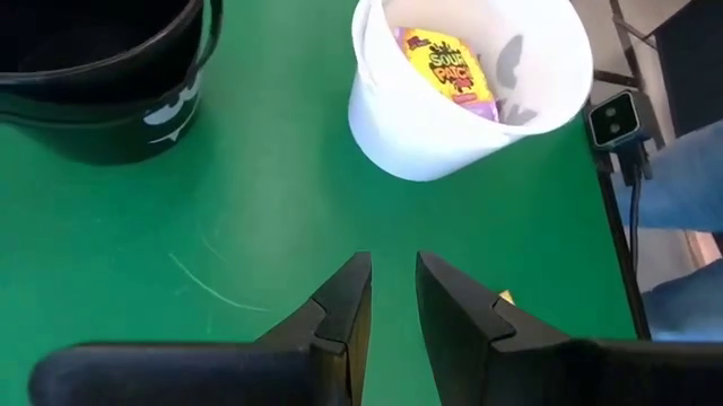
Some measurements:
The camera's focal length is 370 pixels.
Q: Say how far point (192, 287) is from point (537, 114). In inches, please.
A: About 9.9 inches.
Q: What depth does the camera see point (537, 114) at (inches)?
A: About 9.7 inches.
Q: Depth ordering question: point (633, 130) in front of point (58, 253) relative to the camera? Reply YES or NO.
A: NO.
Q: How far away from the viewer does point (597, 20) sit (inches)?
A: About 74.0 inches.
Q: what depth is point (523, 218) at
In inches, please.
A: About 12.5 inches.
Q: Measure the straight-line distance from point (566, 292) to point (58, 253). In inches, please.
A: About 14.4 inches.
Q: how far away is point (192, 287) from the camera in this shot
In inches, please.
A: About 8.9 inches.
